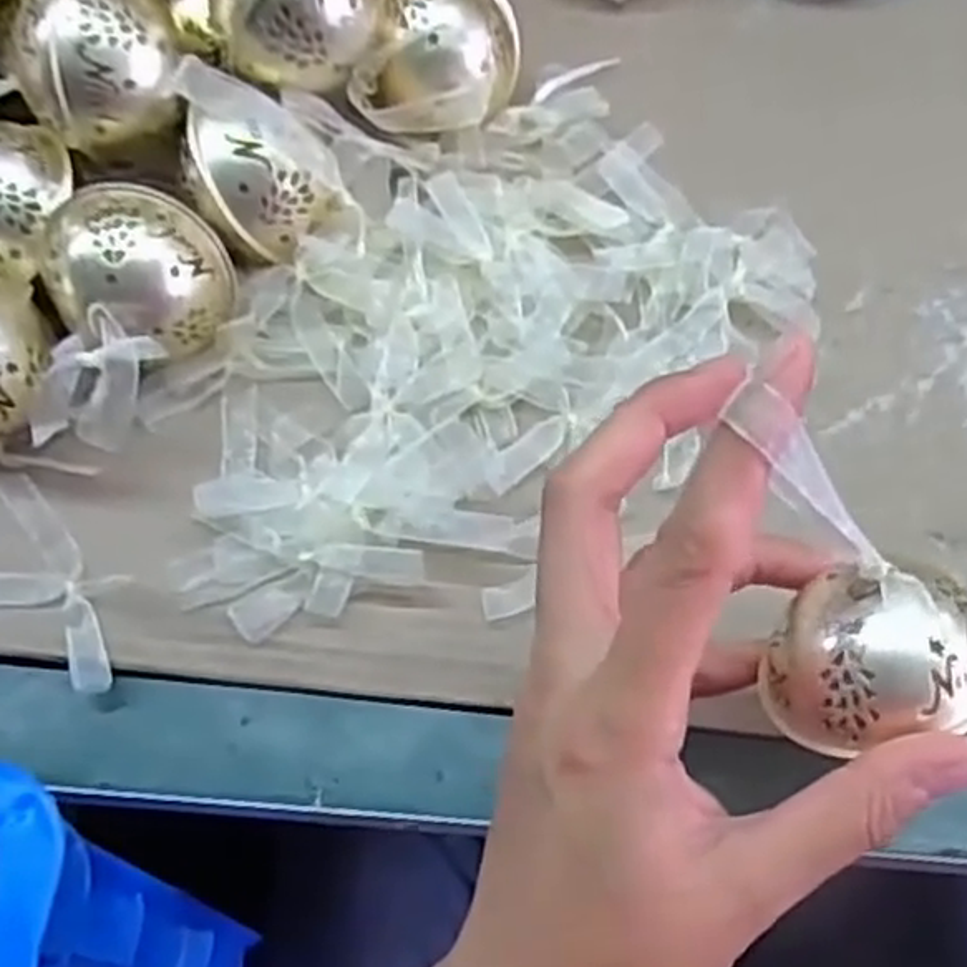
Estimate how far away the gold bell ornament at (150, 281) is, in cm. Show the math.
Edge pixels: (40, 273), (236, 273)
True size ≈ 6.5 cm
Size in the image = 236 - 40 = 196 px
Focal length ≈ 1140 px
Depth = focal length × true size / size in the image = 1140 × 6.5 / 196 = 37.8 cm
